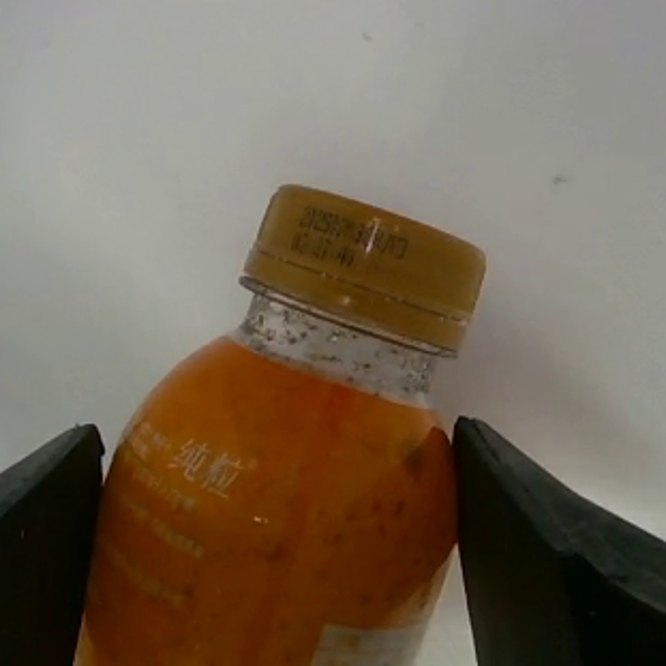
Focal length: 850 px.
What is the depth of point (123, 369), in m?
0.248
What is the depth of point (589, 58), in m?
0.183
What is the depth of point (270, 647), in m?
0.118
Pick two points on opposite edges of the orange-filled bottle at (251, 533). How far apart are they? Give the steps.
True span ≈ 5.4 cm
Opposite edges: (104, 499), (442, 578)
Span in pixels = sqrt((442 - 104)^2 + (578 - 499)^2) = 347 px
